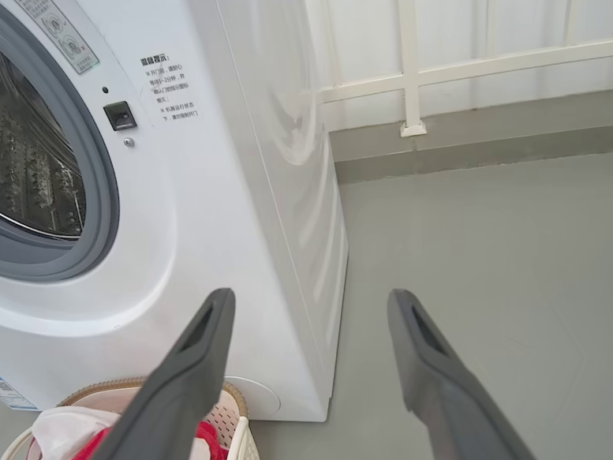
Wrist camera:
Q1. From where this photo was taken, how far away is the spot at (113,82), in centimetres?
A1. 31.0

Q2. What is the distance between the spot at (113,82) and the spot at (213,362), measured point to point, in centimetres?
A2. 29.7

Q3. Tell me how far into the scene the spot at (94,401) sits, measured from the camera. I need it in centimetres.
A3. 49.6

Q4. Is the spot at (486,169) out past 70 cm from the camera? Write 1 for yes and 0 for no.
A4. 1

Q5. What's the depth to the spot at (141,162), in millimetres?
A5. 344

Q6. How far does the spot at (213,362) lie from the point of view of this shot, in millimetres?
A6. 85

